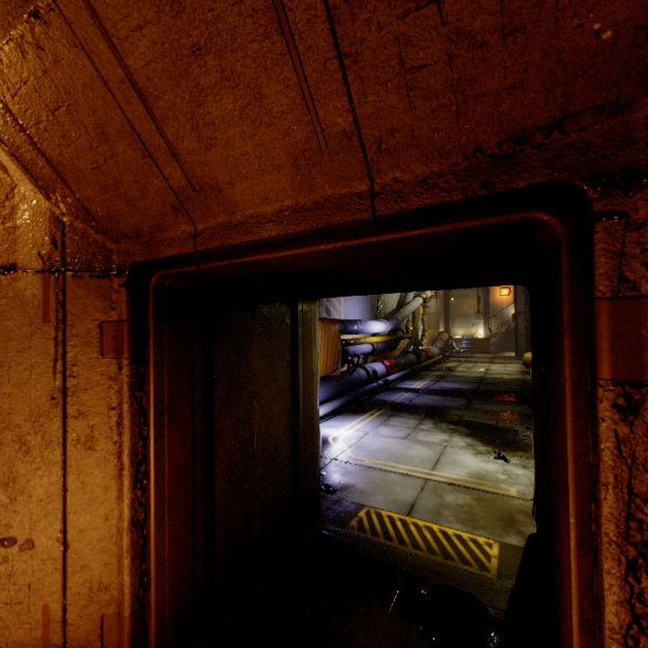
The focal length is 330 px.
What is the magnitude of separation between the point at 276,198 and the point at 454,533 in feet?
12.1

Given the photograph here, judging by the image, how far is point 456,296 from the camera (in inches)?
1225

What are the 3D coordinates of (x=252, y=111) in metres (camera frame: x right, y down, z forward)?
(-0.23, -0.68, 1.05)

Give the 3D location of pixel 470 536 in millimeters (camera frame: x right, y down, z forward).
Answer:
(1470, 2136, 3297)

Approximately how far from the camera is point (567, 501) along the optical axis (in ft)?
3.02

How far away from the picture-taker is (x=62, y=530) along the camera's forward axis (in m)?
1.74

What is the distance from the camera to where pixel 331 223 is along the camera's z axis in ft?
3.73

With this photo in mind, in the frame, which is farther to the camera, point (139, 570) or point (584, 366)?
point (139, 570)

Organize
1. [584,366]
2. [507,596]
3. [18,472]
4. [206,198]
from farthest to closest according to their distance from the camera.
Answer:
[507,596], [18,472], [206,198], [584,366]

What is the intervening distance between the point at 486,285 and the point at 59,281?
108 inches

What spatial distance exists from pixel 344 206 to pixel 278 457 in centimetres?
240

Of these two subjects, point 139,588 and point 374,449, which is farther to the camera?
point 374,449

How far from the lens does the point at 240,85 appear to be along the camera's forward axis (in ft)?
3.30

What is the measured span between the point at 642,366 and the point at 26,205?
2.62m

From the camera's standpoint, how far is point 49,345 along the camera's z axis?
5.72 ft

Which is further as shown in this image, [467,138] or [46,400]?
[46,400]

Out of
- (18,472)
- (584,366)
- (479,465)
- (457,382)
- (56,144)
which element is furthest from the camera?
(457,382)

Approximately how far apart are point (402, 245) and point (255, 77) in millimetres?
720

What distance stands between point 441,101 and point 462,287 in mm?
1927

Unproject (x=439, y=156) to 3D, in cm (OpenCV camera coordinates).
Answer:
(33, -48, 94)

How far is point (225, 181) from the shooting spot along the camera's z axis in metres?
1.26

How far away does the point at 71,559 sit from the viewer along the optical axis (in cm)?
174

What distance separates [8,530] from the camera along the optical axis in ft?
5.59
